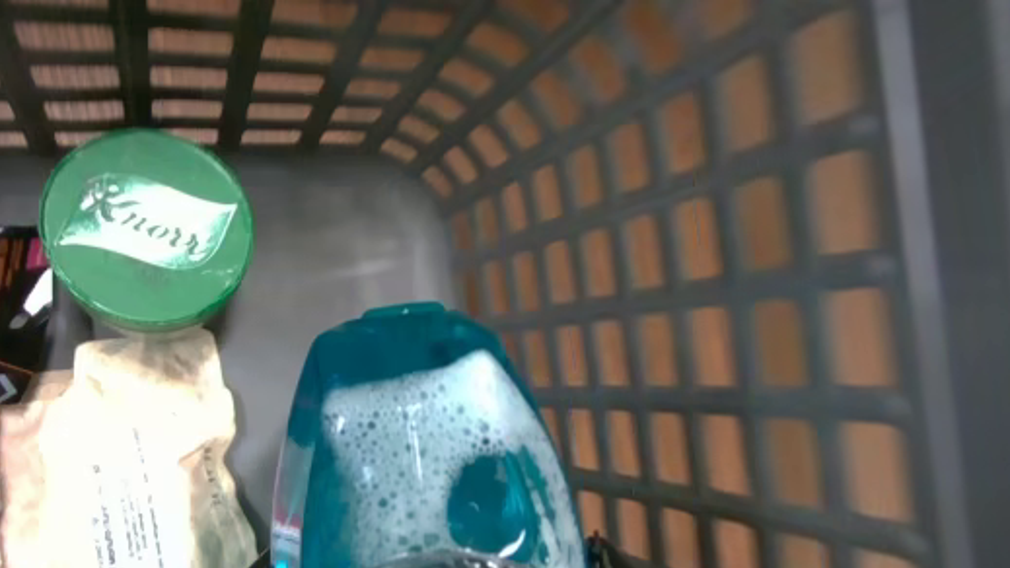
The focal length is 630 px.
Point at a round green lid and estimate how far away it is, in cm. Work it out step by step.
Pixel: (146, 222)
Edges: (146, 131), (146, 331)
Span in the image = 331 - 131 = 200 px
Real span ≈ 6.6 cm
Distance = focal length * real span / span in the image = 630 * 6.6 / 200 = 20.8 cm
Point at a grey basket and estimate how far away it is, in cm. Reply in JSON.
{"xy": [744, 181], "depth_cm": 17.6}
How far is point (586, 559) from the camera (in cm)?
8.6
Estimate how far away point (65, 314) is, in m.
0.268
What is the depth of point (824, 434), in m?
0.168
